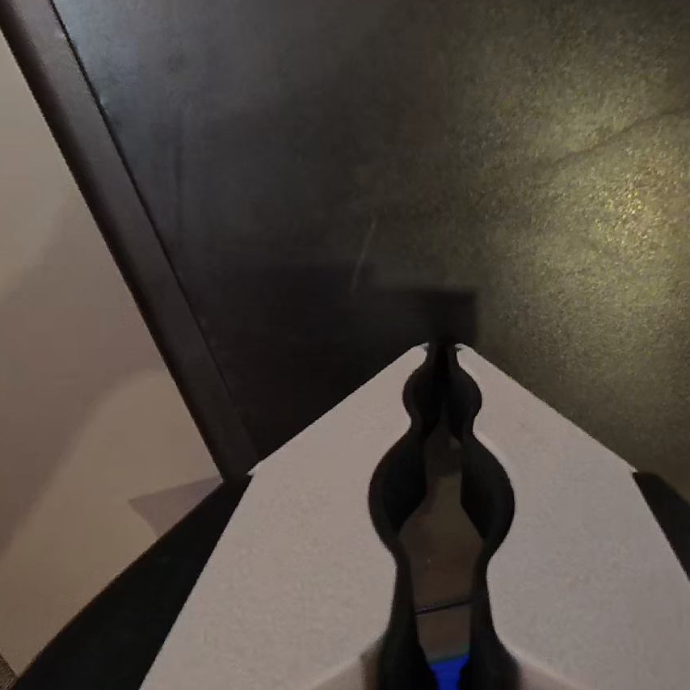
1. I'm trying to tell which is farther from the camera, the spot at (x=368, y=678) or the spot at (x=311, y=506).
the spot at (x=311, y=506)
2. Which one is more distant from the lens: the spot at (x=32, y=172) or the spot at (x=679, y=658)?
the spot at (x=32, y=172)
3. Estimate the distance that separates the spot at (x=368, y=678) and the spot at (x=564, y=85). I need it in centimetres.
approx. 11.7 centimetres
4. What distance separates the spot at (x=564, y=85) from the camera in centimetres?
approx. 13.2 centimetres
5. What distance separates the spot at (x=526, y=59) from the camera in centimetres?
approx. 13.1 centimetres
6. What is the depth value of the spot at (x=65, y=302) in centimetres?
approx. 39.3 centimetres
